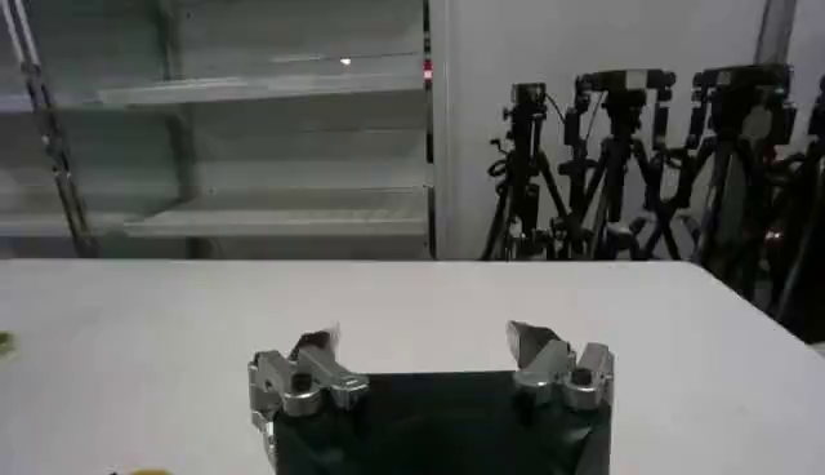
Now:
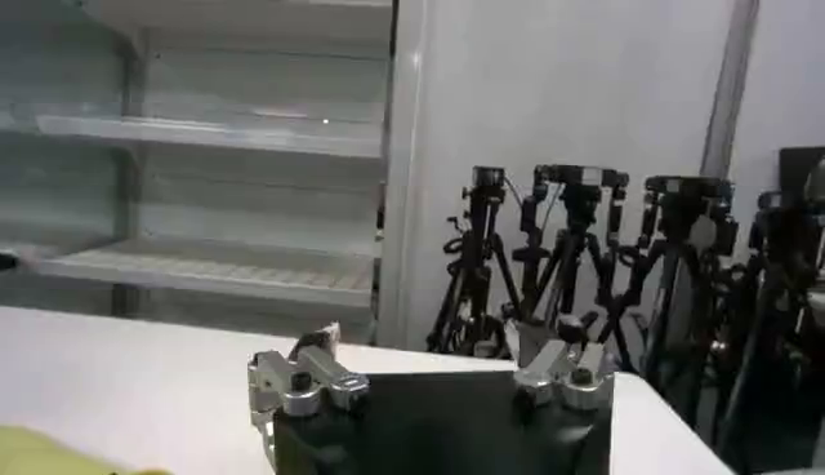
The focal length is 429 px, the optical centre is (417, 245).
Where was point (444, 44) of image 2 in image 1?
out of view
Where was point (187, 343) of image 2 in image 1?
[284, 275]
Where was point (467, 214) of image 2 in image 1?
[509, 135]
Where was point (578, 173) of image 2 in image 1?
[621, 78]
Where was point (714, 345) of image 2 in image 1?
[769, 236]
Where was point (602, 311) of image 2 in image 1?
[651, 217]
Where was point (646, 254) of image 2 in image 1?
[695, 155]
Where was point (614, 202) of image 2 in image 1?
[659, 103]
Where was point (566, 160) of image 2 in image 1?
[608, 67]
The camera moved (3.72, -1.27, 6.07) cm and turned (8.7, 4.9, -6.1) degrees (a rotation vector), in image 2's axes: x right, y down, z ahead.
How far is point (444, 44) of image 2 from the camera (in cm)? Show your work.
Match in image 1: out of view, so can't triangulate
Estimated depth ≈ 145.2 cm
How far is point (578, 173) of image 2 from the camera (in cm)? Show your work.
Match in image 1: (621, 78)
Lens distortion: small
Corrected for the turn = (621, 78) rotated by (-8.7, -4.9, 6.1) degrees = (582, 172)
Parallax in x = 582 − 578 = 4 px, too small to triangulate
Estimated depth ≈ 111.9 cm
